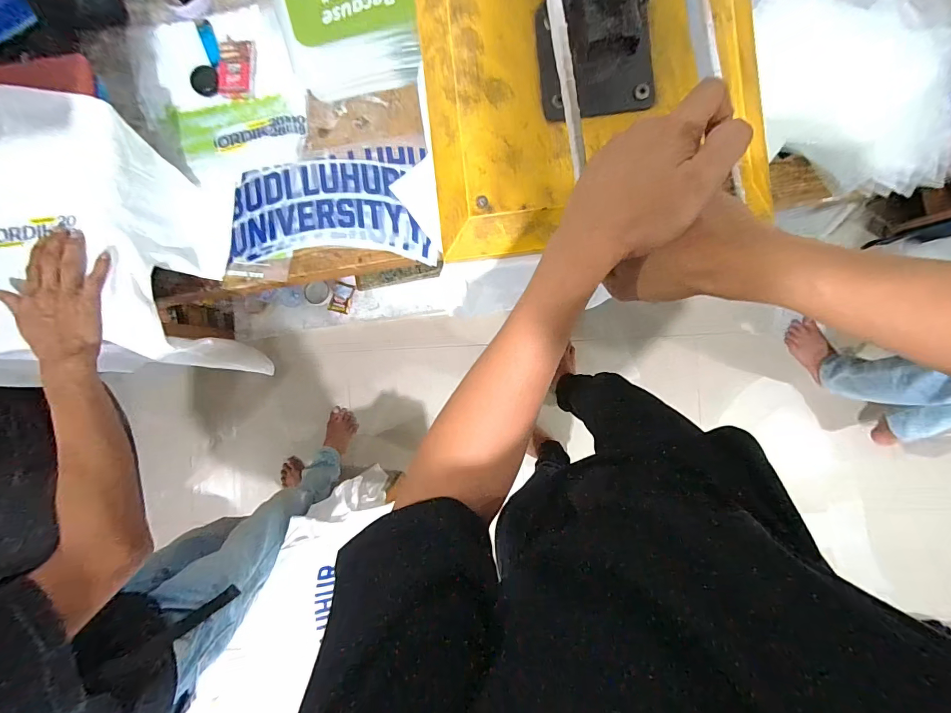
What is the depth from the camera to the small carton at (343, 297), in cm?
138.8
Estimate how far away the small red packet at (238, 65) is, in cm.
66.3
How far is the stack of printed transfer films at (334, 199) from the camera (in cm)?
66.2
